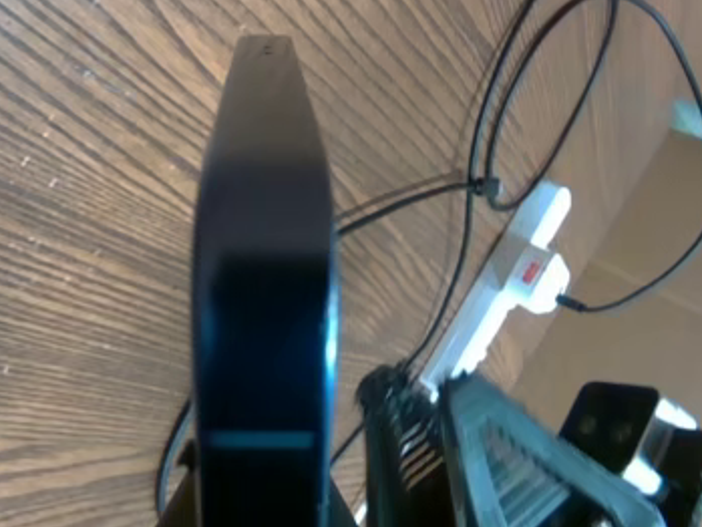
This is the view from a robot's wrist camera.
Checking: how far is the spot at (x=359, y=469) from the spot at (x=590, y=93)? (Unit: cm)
38.5 centimetres

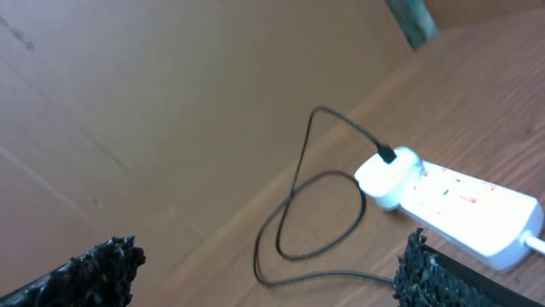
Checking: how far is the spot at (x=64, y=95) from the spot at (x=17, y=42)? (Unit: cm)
11.5 centimetres

